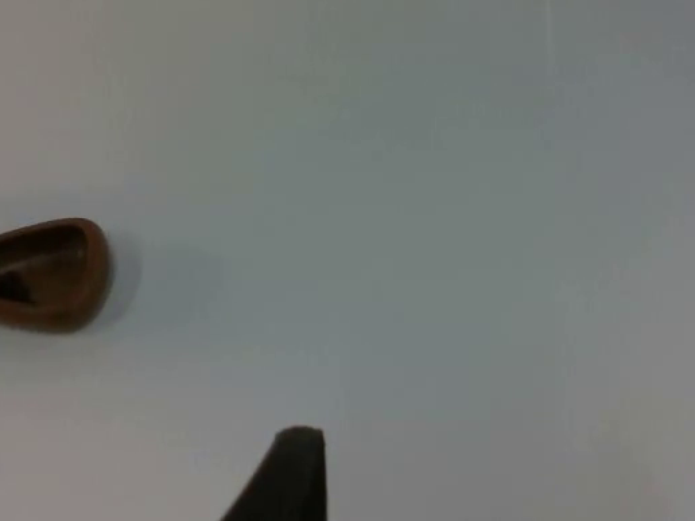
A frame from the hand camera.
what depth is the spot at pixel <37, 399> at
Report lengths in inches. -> about 17.9 in
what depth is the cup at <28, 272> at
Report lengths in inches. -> about 19.8 in
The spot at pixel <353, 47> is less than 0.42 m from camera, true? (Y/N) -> N
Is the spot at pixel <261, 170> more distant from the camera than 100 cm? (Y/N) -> N
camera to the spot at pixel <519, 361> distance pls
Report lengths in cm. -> about 45.0 cm
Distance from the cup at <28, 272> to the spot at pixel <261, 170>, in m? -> about 0.161 m
